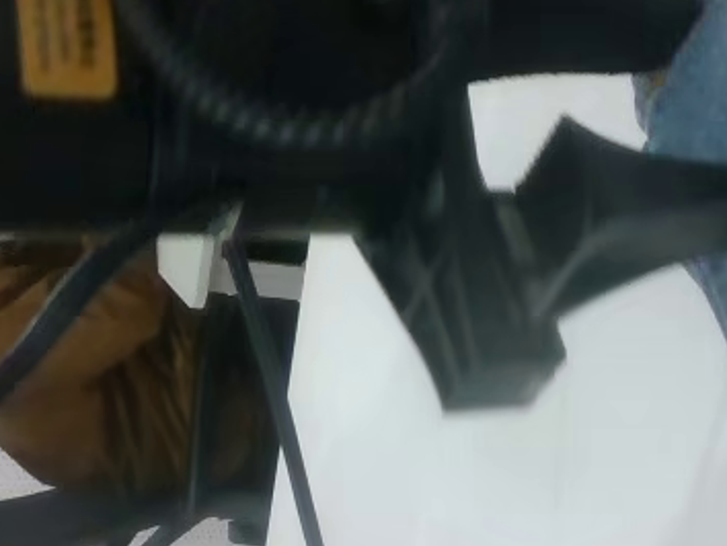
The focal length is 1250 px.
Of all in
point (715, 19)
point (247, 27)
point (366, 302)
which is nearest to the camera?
point (247, 27)

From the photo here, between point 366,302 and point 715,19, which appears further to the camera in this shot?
point 366,302

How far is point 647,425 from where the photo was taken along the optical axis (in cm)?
45.2

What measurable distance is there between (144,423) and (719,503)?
65.48 inches

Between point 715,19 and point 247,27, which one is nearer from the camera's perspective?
point 247,27

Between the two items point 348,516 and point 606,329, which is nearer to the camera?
point 606,329

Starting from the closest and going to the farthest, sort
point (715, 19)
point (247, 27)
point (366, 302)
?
point (247, 27) → point (715, 19) → point (366, 302)

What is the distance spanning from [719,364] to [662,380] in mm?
29

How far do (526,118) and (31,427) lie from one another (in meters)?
1.59

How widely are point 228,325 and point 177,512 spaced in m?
0.34

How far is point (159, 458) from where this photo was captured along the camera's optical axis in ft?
6.64

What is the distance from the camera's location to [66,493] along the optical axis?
2113mm

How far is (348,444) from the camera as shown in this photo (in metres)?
0.72

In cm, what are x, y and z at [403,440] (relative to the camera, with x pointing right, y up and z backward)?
(2.1, -8.8, -64.9)

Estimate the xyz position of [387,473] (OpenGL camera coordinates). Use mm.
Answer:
(13, -108, -665)

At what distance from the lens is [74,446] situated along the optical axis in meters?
2.02

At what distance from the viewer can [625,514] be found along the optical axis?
0.46m

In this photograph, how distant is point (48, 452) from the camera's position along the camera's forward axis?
204.4cm

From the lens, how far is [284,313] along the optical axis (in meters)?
1.94

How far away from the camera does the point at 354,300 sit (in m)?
0.73

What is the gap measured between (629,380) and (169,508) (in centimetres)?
167.8

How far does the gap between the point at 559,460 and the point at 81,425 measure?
5.242 feet

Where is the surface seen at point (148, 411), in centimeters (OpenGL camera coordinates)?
(-34.2, -22.1, -199.1)
